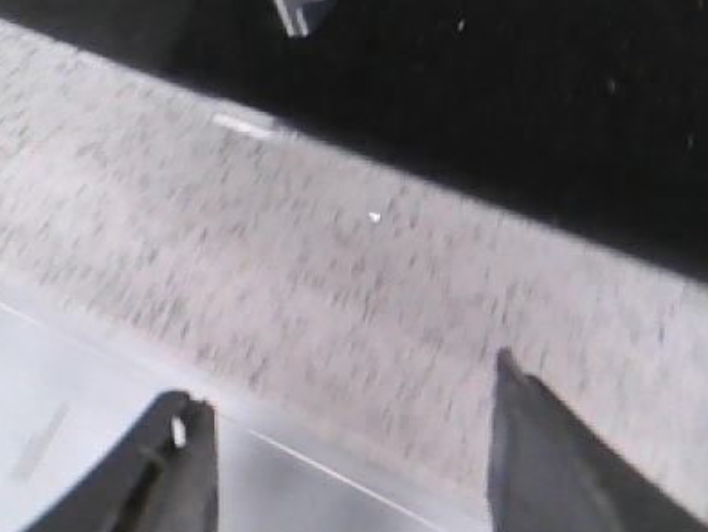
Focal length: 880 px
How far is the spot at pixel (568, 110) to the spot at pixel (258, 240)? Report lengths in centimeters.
11 centimeters or so.
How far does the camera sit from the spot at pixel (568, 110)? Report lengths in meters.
Approximately 0.28 meters.
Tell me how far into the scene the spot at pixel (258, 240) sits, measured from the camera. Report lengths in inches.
It's roughly 11 inches from the lens.
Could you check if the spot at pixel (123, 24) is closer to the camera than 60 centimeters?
Yes
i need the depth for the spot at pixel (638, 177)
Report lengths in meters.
Depth: 0.27 meters.
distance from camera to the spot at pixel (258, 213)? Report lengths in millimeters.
Estimated at 288 millimeters.
